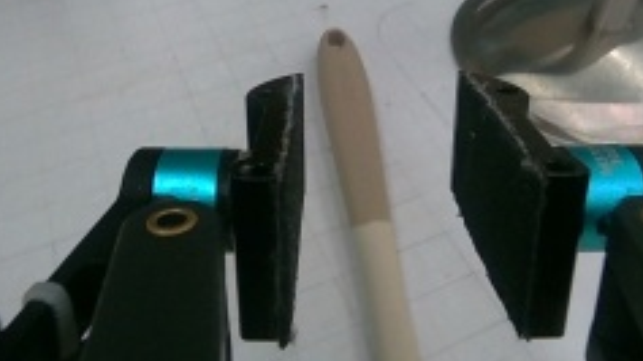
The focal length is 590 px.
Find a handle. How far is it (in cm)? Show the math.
Pixel: (354, 145)
Endpoints: (353, 234), (395, 226)
Size in pixels = sqrt((395 - 353)**2 + (234 - 226)**2) = 43 px
Physical size ~ 1.6 cm
Distance = focal length * physical size / size in pixels = 590 * 1.6 / 43 = 22.0 cm
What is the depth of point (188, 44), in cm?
31.5
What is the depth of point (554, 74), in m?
0.284
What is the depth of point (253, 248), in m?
0.072
